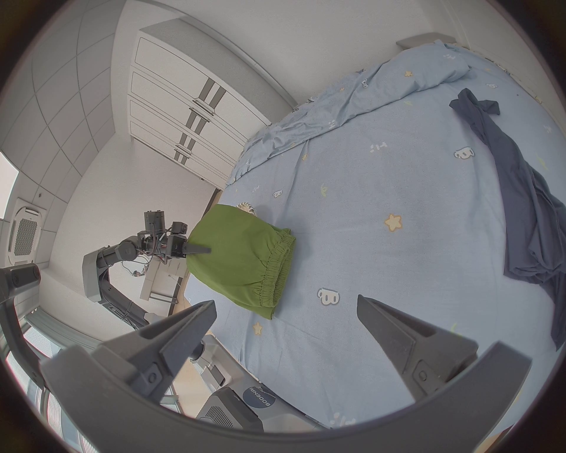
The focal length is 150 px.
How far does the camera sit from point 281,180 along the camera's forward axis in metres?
0.648

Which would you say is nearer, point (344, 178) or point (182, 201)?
point (344, 178)

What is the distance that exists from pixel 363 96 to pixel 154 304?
4.179 meters

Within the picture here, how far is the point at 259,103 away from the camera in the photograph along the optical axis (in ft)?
3.555

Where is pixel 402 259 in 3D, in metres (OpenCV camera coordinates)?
(0.214, 0.057, 0.226)

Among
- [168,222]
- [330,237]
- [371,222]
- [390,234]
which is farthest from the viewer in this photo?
[168,222]

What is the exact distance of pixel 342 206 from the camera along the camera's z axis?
37.0 cm

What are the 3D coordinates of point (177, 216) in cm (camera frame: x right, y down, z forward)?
(-211.7, -22.3, 271.5)

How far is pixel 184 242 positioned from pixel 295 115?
0.952 m

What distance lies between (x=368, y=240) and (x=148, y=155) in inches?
145.98

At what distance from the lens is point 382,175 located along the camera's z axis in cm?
31.9

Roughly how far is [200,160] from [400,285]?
2.322m

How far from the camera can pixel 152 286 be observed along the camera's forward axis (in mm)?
2353

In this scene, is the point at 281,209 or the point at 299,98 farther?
the point at 299,98

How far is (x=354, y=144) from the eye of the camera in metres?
0.429

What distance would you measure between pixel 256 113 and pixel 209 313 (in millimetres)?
1450

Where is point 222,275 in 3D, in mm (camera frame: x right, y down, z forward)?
(-139, 111, 331)

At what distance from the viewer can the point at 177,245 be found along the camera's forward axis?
1.049 feet

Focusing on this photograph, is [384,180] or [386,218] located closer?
[386,218]

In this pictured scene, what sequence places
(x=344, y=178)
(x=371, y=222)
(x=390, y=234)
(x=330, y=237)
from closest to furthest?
(x=390, y=234) < (x=371, y=222) < (x=330, y=237) < (x=344, y=178)

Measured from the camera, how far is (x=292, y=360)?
272mm

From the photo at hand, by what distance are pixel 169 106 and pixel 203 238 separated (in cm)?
170.2

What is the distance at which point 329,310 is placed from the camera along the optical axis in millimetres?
280
